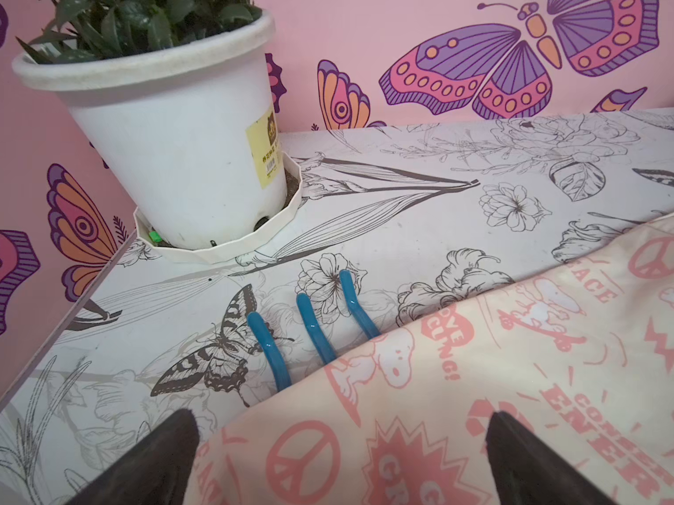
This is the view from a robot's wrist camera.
To get the tool pointing straight at the pink peace sign seen at (x=299, y=489), which way do I go and by how much in cm? Positive means left and down.
1.8, 4.4

How far forward until the jaws are level with the pink peace sign seen at (x=299, y=489) in cm?
0.6

